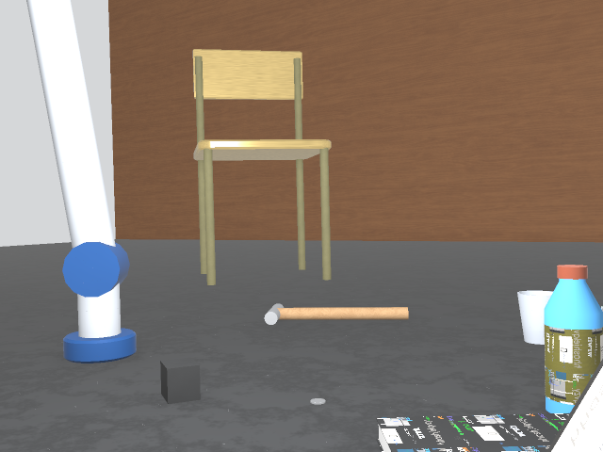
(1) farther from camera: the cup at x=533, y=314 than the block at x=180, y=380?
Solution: Yes
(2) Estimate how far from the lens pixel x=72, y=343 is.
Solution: Approx. 36.7 inches
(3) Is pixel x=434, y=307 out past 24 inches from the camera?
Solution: Yes
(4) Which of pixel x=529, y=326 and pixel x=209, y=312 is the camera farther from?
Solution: Pixel x=209, y=312
